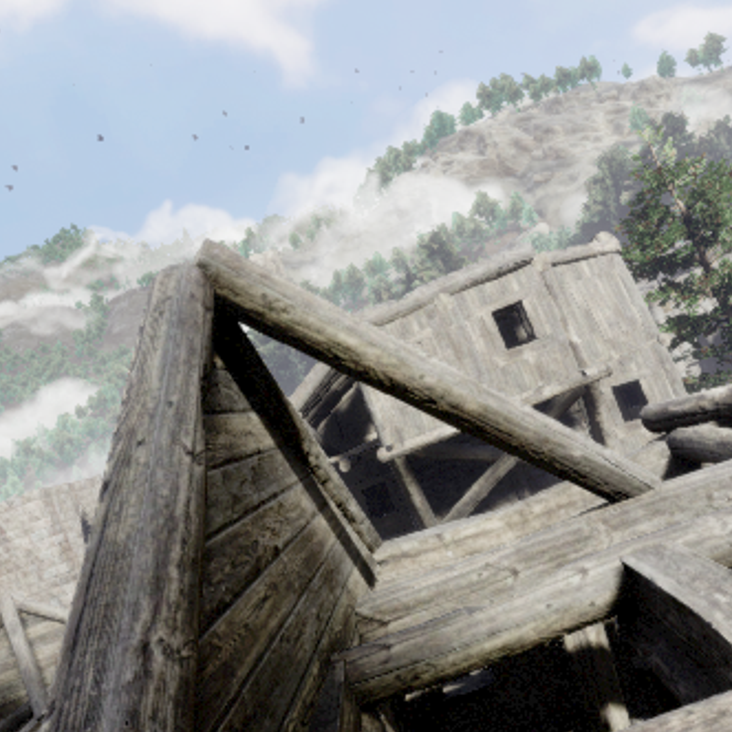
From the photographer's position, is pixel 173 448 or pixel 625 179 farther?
pixel 625 179

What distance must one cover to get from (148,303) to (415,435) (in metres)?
11.1

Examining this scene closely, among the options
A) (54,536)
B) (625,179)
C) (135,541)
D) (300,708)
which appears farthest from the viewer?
(625,179)

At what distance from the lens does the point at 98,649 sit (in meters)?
2.23

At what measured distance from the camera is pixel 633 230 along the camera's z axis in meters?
20.7

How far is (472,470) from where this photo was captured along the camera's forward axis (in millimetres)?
17333

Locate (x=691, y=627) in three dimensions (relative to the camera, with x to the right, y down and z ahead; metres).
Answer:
(1.84, 1.49, 3.81)

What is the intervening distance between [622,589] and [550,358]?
35.4 feet

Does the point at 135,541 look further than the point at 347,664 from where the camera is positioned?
No

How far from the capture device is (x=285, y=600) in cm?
458

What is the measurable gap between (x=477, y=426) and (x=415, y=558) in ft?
11.7

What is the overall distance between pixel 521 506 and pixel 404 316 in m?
7.48

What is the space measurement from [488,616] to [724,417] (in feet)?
18.0

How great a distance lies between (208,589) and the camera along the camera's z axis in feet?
11.4

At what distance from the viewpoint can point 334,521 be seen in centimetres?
725

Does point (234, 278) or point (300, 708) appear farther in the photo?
point (234, 278)

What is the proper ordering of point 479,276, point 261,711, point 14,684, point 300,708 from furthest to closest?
1. point 14,684
2. point 479,276
3. point 300,708
4. point 261,711

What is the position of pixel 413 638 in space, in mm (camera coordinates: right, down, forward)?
(341, 1958, 4892)

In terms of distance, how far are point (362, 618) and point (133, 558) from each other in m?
4.25

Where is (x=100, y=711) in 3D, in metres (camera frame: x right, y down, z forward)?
(-0.78, 1.02, 2.03)

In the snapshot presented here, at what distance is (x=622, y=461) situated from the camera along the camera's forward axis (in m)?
6.52

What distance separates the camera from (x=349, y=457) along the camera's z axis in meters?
17.6

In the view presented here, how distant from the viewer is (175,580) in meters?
2.56
